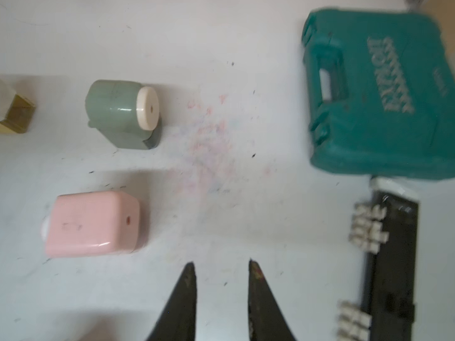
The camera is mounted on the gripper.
1. Do I correct left or right to get aligned with the black bit holder at column 387, row 266?
right
2. Ignoring left-right and up-down, how far ahead of the fingers along the gripper's pointing direction is the black bit holder at column 387, row 266?
3.7 in
